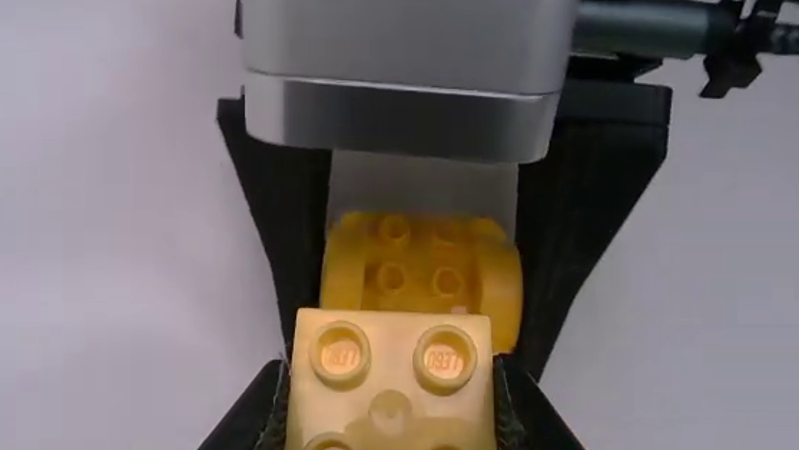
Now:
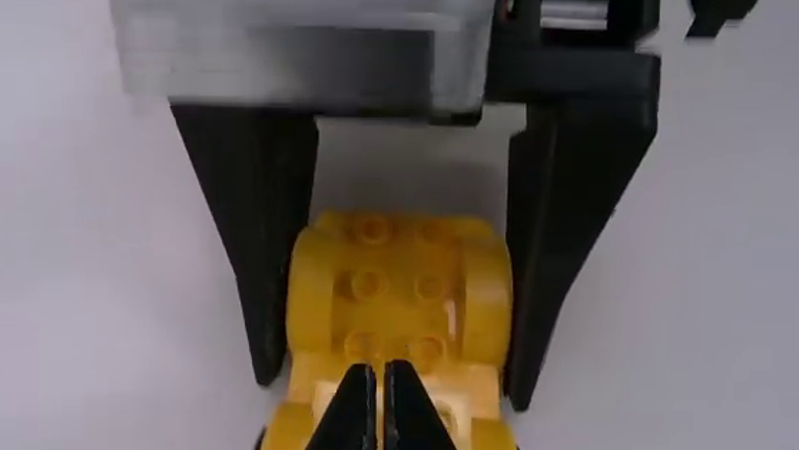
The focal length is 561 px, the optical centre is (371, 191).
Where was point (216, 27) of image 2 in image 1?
moved
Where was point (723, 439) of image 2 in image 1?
[652, 411]
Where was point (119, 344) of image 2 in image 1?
[115, 301]
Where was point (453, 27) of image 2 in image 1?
moved
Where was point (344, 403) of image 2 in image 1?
on the gripper
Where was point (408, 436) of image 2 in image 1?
on the gripper
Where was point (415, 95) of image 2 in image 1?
moved
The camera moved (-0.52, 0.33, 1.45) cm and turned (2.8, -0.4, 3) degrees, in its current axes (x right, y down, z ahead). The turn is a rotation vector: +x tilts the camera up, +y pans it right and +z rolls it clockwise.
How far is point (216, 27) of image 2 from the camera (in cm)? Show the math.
Same point in image 1: it moved, so can't triangulate
Depth ≈ 8.9 cm
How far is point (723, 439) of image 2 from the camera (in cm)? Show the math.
Same point in image 1: (652, 411)
Lens distortion: small
With the camera's turn undone = (652, 411) rotated by (-2.8, 0.4, -3) degrees = (675, 429)
Shift in x = 675 − 723 = -48 px
Pixels from centre = 675 − 371 = 304 px
Depth = (focal length × move right − pixels from centre × move ahead) / shift = (561 × (-0.52) − 304 × 1.45) / (-48) = (-291.72 − 440.8) / (-48) = -732.52 / (-48) = 15.3 cm
